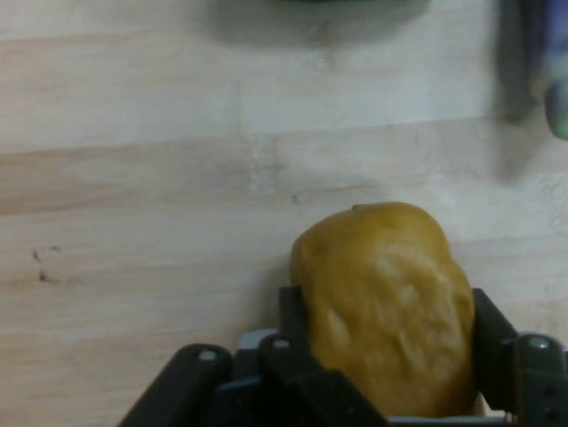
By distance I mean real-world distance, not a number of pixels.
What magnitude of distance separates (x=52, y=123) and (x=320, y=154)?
108mm

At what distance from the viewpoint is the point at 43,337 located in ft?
0.77

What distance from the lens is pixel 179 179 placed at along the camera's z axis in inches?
9.76

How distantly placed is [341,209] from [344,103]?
4.5cm

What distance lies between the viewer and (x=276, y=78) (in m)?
0.26

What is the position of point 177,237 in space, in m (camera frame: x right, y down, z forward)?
(-0.041, 0.009, 0.243)

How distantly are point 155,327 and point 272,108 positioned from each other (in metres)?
0.10

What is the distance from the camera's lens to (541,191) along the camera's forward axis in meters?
0.25

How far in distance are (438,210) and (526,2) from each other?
0.294ft

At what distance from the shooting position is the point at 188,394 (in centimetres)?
11.6

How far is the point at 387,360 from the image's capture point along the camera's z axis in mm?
156

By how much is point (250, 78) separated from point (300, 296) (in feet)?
0.37

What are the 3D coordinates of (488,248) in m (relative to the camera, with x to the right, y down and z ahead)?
(0.079, 0.014, 0.246)

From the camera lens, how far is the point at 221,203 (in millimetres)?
247

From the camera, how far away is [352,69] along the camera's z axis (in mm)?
259

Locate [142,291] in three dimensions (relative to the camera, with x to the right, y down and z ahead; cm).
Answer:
(-5.4, 2.9, 23.9)

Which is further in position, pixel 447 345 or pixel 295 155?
pixel 295 155

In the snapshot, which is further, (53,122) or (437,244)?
(53,122)

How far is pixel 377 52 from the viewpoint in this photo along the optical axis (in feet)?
0.86

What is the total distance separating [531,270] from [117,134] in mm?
170

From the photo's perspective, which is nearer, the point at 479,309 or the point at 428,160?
the point at 479,309
